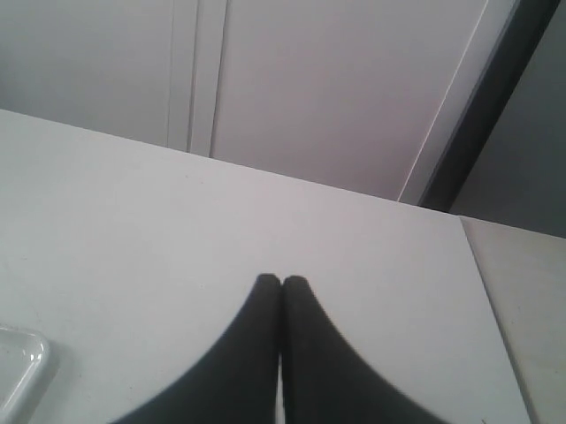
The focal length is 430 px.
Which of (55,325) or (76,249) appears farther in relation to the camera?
(76,249)

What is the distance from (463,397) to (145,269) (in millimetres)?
368

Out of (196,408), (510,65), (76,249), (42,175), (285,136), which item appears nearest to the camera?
(196,408)

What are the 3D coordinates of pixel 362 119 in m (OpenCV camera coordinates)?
(0.201, -0.186, 1.092)

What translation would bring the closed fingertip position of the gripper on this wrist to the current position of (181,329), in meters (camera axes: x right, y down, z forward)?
(-0.103, 0.108, 0.332)

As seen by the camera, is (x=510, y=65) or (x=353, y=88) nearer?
(x=510, y=65)

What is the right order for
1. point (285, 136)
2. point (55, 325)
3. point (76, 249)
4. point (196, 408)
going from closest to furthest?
point (196, 408) < point (55, 325) < point (76, 249) < point (285, 136)

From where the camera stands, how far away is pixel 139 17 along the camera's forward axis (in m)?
1.049

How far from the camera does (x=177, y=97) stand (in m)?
1.138

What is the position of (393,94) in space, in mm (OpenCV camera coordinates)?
(267, -238, 1050)

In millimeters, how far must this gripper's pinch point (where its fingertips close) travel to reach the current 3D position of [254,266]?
426

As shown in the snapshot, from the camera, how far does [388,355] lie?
0.471 metres

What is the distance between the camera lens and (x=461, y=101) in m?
1.035

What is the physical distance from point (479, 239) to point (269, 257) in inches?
13.36

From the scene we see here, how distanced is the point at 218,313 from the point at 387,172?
800 millimetres

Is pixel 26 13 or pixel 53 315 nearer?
pixel 53 315

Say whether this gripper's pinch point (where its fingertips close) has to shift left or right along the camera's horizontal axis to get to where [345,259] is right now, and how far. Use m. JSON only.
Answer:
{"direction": "right", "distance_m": 0.085}

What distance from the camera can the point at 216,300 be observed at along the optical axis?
1.604ft

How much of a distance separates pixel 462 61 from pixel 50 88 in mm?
1056

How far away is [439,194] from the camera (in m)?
1.146

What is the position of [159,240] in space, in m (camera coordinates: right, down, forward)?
(-0.153, 0.059, 0.549)

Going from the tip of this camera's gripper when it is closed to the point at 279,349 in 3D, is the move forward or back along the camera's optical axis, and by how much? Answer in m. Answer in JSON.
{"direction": "back", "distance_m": 0.024}

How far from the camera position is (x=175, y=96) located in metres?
1.137

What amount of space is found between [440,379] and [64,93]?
1158 millimetres

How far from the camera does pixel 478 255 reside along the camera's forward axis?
64.0 centimetres

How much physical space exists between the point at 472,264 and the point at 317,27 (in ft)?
2.084

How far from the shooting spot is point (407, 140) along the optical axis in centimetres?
111.3
